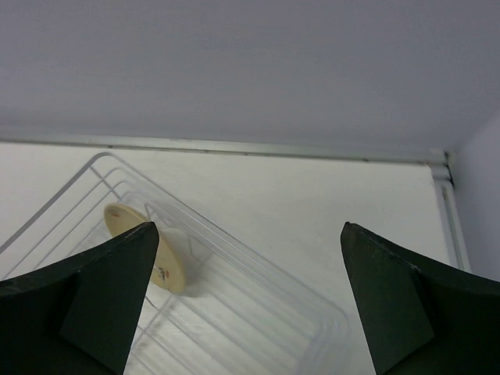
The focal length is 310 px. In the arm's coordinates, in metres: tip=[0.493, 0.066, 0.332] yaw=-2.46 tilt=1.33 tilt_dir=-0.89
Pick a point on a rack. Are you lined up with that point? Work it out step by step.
Rack: at (258, 305)
Where the gripper would land if it went straight down: (250, 304)
Error right in the image ≈ 0.012 m
Error up in the image ≈ -0.001 m
Image right, in the arm's axes = (cos(yaw), sin(yaw)) = (cos(-2.46), sin(-2.46)) = (-0.777, -0.630)
Image up, in the arm's axes = (-sin(yaw), cos(yaw)) = (0.630, -0.777)
Move = error right * image right + error up * image up = 0.012 * (-0.777, -0.630) + (-0.001) * (0.630, -0.777) = (-0.010, -0.007) m
New position = tip + move = (0.493, 0.066) + (-0.010, -0.007) = (0.483, 0.059) m
Distance to move = sqrt((-0.010)^2 + (-0.007)^2) = 0.012 m
Lined up (within 0.02 m)? 0.012 < 0.02, so yes
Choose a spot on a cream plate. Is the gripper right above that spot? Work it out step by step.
Cream plate: at (168, 264)
Where the gripper would land if it went straight down: (250, 304)
Error right in the image ≈ -0.107 m
Error up in the image ≈ 0.043 m
Image right, in the arm's axes = (cos(yaw), sin(yaw)) = (cos(-2.46), sin(-2.46)) = (-0.777, -0.630)
Image up, in the arm's axes = (-sin(yaw), cos(yaw)) = (0.630, -0.777)
Move = error right * image right + error up * image up = -0.107 * (-0.777, -0.630) + 0.043 * (0.630, -0.777) = (0.110, 0.034) m
New position = tip + move = (0.493, 0.066) + (0.110, 0.034) = (0.603, 0.100) m
Distance to move = sqrt(0.110^2 + 0.034^2) = 0.115 m
Lined up (within 0.02 m)? 0.115 >= 0.02, so no
